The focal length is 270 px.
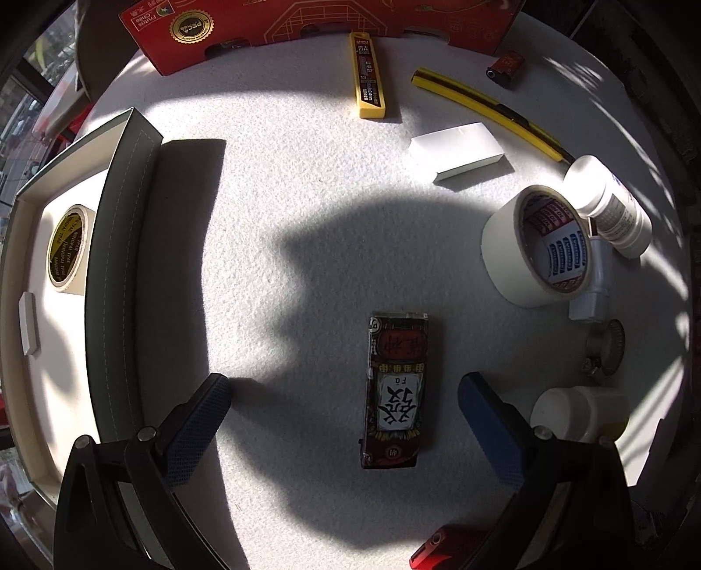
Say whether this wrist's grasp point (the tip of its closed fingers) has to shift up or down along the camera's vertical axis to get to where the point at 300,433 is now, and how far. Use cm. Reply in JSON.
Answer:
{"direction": "down", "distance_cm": 2.5}

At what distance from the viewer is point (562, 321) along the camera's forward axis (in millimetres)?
112

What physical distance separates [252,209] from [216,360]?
7.2cm

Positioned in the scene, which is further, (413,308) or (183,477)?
(413,308)

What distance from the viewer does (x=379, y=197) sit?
0.387ft

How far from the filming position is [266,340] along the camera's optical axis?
11.2cm

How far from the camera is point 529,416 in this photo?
0.353ft

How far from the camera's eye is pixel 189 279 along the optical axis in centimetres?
11.5

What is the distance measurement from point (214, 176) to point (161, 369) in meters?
0.104

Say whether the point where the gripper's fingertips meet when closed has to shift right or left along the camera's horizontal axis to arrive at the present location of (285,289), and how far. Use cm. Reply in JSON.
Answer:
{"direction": "left", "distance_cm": 2.5}

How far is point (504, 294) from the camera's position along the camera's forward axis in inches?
4.35

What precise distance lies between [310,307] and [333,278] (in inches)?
0.60

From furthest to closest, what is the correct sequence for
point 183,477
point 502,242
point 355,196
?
point 355,196, point 502,242, point 183,477

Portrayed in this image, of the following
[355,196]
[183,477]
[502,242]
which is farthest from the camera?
[355,196]

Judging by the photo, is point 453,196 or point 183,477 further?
point 453,196

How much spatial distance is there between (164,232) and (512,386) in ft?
0.641

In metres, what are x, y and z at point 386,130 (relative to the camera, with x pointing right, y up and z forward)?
(0.022, 0.090, 0.122)

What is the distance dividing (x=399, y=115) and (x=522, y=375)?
0.153 meters

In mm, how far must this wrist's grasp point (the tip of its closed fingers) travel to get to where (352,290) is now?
42

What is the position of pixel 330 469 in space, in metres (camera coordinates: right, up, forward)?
(-0.006, -0.079, 0.107)

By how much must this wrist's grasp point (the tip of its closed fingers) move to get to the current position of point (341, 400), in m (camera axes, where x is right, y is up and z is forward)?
(-0.001, -0.009, -0.021)

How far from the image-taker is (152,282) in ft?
0.376

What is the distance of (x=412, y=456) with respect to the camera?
98 millimetres

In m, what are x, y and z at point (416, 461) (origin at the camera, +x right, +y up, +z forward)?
(0.034, -0.076, 0.107)

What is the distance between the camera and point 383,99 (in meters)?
0.115

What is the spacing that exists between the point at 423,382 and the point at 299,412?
2.13 inches
